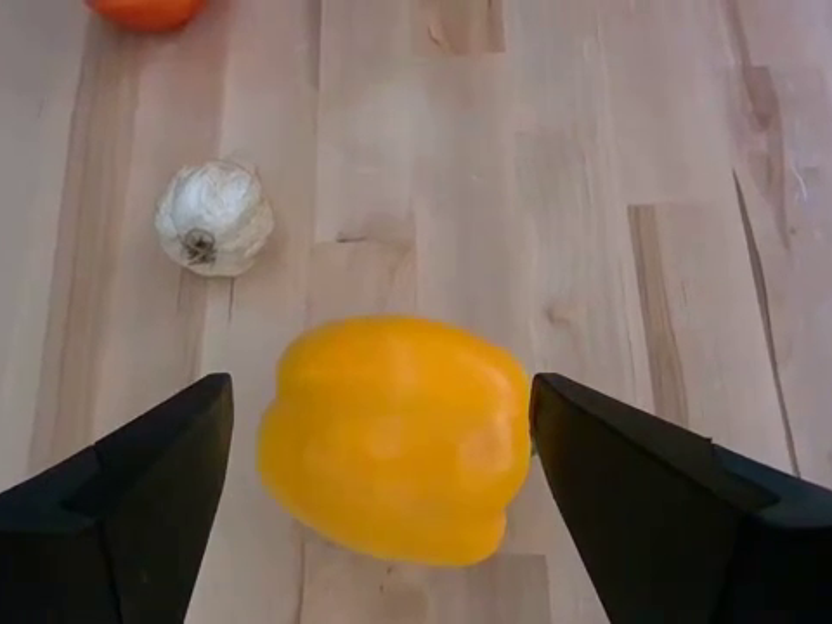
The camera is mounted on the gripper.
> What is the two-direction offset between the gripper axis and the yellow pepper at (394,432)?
0.3 cm right, 2.9 cm down.
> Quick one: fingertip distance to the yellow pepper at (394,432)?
4.5 cm.
